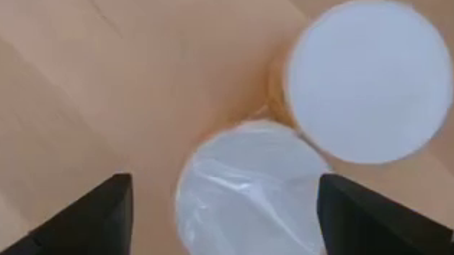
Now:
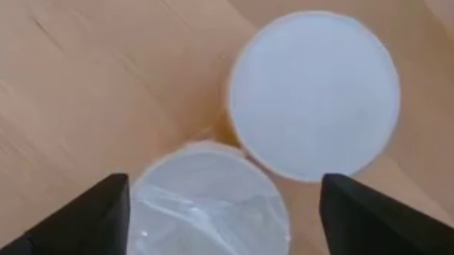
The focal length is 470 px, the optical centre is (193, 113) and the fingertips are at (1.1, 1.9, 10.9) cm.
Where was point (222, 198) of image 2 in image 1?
[274, 175]
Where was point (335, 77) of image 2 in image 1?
[391, 63]
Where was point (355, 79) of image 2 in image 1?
[410, 67]
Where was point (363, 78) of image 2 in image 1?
[418, 66]
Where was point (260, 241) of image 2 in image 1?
[308, 217]
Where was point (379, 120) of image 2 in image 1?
[433, 104]
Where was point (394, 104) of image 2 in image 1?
[447, 90]
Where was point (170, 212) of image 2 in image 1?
[226, 185]
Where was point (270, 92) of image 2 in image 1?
[327, 77]
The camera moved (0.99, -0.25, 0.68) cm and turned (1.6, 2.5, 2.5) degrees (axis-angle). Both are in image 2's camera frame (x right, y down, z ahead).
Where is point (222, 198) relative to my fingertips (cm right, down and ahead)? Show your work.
Same point in image 1: (274, 175)
Lens distortion: small
Without the rotation = (274, 175) rotated by (-1.6, -2.5, -2.5) degrees = (256, 185)
Shift in x = 256 - 222 = 34 px
Pixels from centre = 256 - 193 = 63 px
Depth = (focal length * move right - pixels from centre * move ahead) / shift = (470 * 0.99 - 63 * 0.68) / 34 = (465.3 - 42.84) / 34 = 422.46 / 34 = 12.4 cm
Right of the camera = (x - centre x) * depth / focal length = (222 - 193) * 12.4 / 470 = 0.8 cm
Down from the camera = (y - centre y) * depth / focal length = (198 - 113) * 12.4 / 470 = 2.2 cm
Offset = (right, down, depth) - fingertips = (0.8, 2.2, 12.4) - (1.1, 1.9, 10.9) = (-0.3, 0.3, 1.5) cm
Would the fingertips close on that exact spot? maybe
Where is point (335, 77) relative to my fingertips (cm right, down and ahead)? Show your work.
Same point in image 1: (391, 63)
Lens distortion: small
Without the rotation = (391, 63) rotated by (-1.6, -2.5, -2.5) degrees = (365, 69)
Shift in x = 365 - 335 = 30 px
Pixels from centre = 365 - 193 = 172 px
Depth = (focal length * move right - pixels from centre * move ahead) / shift = (470 * 0.99 - 172 * 0.68) / 30 = (465.3 - 116.96) / 30 = 348.34 / 30 = 11.6 cm
Right of the camera = (x - centre x) * depth / focal length = (335 - 193) * 11.6 / 470 = 3.5 cm
Down from the camera = (y - centre y) * depth / focal length = (77 - 113) * 11.6 / 470 = -0.9 cm
Offset = (right, down, depth) - fingertips = (3.5, -0.9, 11.6) - (1.1, 1.9, 10.9) = (2.4, -2.8, 0.7) cm
Would the fingertips close on that exact spot? no
